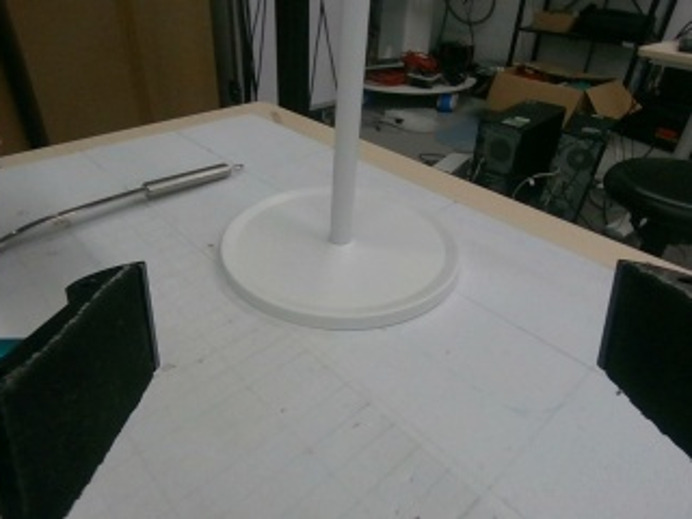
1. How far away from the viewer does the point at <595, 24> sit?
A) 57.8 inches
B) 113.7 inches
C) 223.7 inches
B) 113.7 inches
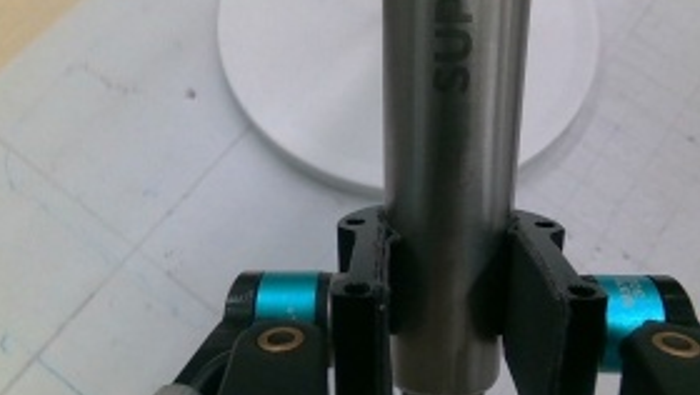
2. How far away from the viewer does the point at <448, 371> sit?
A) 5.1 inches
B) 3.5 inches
B) 3.5 inches
